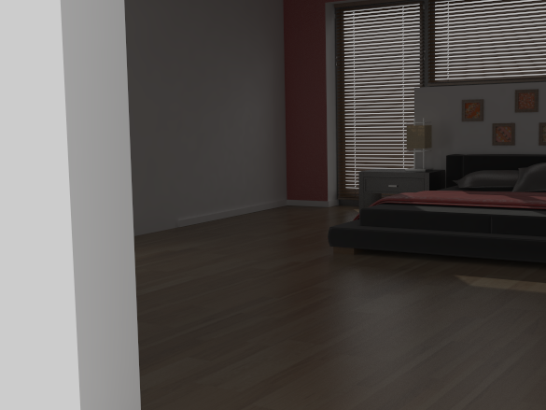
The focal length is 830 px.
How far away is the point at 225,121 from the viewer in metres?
7.95

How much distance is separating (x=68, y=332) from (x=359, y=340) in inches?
78.9

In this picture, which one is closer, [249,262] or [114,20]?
[114,20]

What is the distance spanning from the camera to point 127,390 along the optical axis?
1950 millimetres

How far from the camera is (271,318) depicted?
13.2 feet

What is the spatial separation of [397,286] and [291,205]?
4250mm

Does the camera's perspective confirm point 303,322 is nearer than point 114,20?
No

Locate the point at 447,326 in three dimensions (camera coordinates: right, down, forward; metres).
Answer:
(0.80, 0.56, 3.82)

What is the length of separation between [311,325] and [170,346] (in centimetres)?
70

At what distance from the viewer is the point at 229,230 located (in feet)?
23.4

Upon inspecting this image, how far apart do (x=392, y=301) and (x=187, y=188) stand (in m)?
3.49

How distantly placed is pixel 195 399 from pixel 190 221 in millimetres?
4679

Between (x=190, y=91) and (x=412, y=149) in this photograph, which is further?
(x=412, y=149)

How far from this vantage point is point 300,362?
3296 mm

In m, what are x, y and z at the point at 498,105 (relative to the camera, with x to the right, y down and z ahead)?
(2.04, -0.90, 7.58)

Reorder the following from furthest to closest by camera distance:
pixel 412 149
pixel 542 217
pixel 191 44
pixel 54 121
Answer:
pixel 412 149 → pixel 191 44 → pixel 542 217 → pixel 54 121

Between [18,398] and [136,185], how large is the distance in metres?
5.03

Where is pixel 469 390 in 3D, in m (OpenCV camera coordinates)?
(0.69, 0.65, 2.94)

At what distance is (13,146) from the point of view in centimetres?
184

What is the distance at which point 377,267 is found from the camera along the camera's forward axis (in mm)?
5292

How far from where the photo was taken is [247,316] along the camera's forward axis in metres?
4.07

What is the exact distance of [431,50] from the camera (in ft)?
26.9

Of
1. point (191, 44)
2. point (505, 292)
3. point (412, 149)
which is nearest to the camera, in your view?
point (505, 292)
